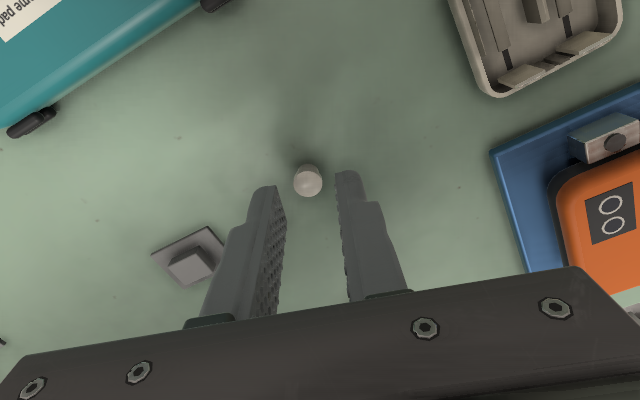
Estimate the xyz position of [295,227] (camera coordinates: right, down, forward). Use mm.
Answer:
(-13, 15, 190)

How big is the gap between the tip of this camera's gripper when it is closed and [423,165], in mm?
62

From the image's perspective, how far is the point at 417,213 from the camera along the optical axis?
187mm

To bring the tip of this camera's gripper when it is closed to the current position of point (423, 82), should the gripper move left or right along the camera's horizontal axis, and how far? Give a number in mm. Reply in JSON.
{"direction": "right", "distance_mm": 50}

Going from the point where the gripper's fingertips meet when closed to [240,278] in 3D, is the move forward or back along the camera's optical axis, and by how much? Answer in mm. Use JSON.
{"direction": "back", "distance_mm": 55}

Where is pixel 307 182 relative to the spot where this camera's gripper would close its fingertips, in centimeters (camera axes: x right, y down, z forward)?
(-0.1, -0.7, 0.9)

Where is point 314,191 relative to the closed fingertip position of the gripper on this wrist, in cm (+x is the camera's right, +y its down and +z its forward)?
(0.2, -0.3, 1.2)

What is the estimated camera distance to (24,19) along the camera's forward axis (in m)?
0.12

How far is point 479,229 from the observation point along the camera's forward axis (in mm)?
193

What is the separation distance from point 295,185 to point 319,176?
12mm

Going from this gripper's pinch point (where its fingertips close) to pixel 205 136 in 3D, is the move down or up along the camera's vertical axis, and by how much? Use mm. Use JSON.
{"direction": "up", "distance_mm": 29}

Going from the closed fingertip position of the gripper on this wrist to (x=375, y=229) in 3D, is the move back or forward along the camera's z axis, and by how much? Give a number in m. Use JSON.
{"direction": "back", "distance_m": 0.047}

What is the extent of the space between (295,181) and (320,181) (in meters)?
0.01

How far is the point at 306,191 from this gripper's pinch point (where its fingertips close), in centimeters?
1.2

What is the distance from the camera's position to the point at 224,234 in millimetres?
191

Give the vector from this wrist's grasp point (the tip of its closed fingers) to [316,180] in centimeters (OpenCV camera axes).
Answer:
(0.3, -0.8, 0.9)

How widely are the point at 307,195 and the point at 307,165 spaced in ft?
0.05

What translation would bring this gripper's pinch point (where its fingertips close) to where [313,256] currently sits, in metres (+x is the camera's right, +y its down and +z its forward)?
(0.001, 0.034, 0.047)

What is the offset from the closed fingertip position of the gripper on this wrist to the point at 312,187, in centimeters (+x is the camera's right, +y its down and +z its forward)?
(0.1, -0.5, 1.1)

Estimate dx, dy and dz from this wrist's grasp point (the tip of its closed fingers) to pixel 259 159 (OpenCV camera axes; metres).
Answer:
(-0.025, -0.019, 0.017)
